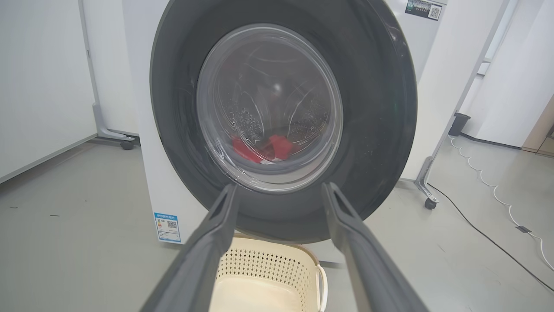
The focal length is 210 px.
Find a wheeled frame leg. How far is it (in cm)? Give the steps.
Location: (420, 182)
Endpoints: (423, 164), (428, 208)
Size in pixels = √((428 - 423)² + (208 - 164)²) = 44 px
Real size ≈ 23.6 cm
Distance = focal length × real size / size in pixels = 210 × 23.6 / 44 = 112.6 cm
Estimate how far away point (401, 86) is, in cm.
25.7
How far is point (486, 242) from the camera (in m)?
0.898
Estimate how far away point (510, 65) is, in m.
2.054
